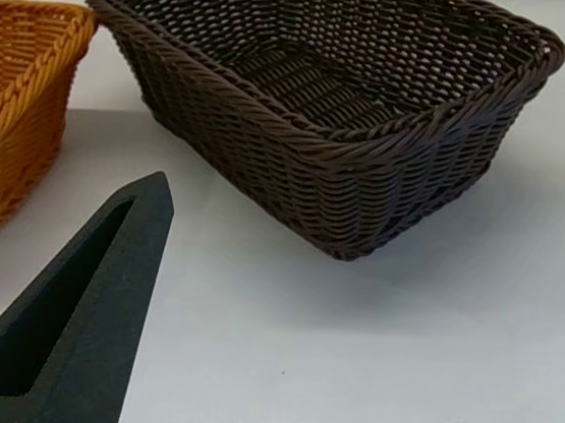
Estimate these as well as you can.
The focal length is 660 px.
Under 20 cm from the camera, the spot at (122, 123)? Write 1 for yes and 0 for no.
0
Give me the range from the camera to the dark brown basket near (329, 81). Give it in cm.
Looks like 52.2 cm.
